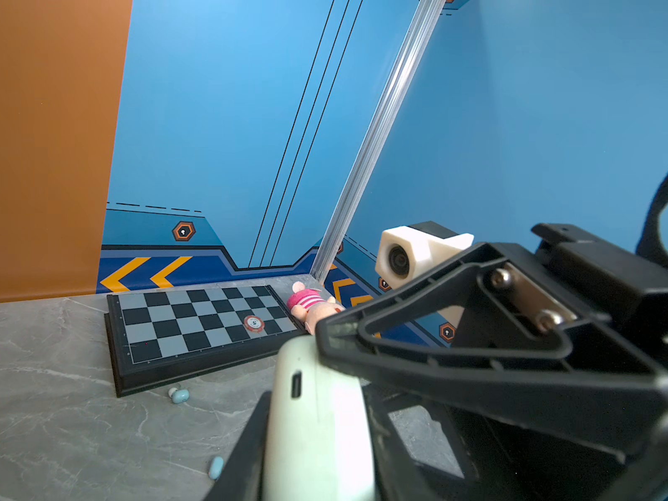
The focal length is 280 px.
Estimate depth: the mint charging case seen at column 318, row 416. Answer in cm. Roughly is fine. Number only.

7

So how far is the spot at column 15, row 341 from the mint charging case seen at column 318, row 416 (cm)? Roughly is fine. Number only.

52

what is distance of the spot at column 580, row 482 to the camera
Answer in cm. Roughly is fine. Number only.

8

